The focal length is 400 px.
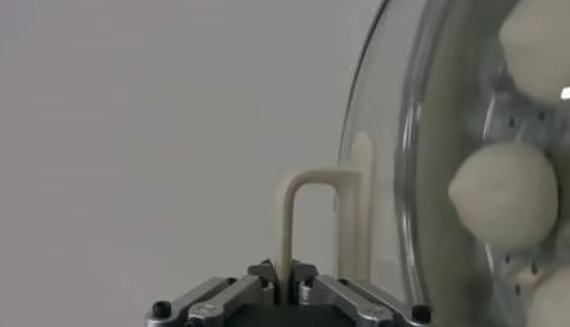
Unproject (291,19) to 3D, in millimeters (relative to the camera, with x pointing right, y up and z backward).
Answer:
(8, 192, -534)

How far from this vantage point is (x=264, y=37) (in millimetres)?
531

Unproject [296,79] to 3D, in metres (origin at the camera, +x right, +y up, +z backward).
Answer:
(0.014, 0.112, -0.533)

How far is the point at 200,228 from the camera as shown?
0.522m

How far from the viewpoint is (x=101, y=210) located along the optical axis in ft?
1.684

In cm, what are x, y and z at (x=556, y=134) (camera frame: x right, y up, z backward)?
(18.3, 1.9, -27.6)

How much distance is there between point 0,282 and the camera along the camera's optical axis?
1.642 feet

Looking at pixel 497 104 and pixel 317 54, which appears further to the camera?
pixel 317 54

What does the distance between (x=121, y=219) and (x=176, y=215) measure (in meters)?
0.074

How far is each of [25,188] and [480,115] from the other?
535 millimetres

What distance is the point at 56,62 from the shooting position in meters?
0.506

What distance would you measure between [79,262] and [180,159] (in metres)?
0.194

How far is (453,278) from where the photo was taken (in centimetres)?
32.2

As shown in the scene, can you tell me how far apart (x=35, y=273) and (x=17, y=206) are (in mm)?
93

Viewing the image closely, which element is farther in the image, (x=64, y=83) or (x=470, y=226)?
(x=64, y=83)

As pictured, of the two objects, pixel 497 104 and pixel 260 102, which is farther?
pixel 260 102

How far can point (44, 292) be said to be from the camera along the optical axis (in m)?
0.507

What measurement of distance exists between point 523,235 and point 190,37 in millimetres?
438

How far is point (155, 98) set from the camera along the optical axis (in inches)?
20.43

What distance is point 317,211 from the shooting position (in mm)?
532

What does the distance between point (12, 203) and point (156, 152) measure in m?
0.202
